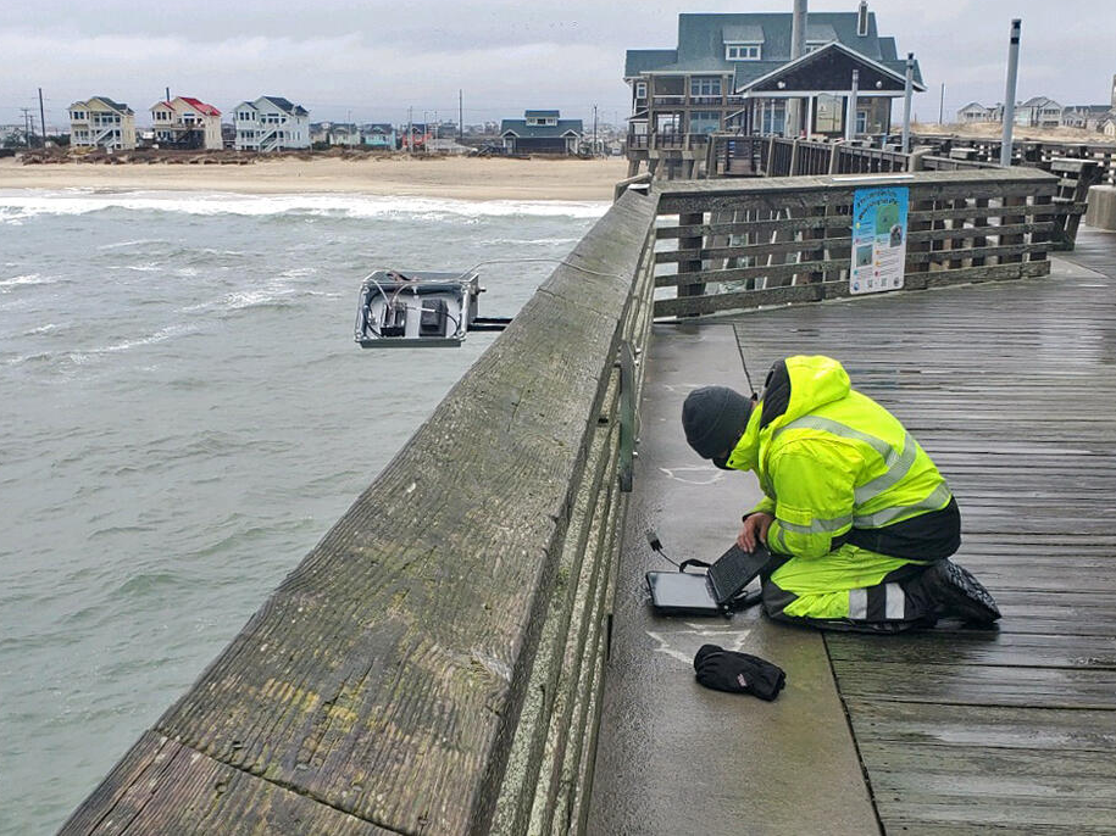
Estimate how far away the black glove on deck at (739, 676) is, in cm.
344.9
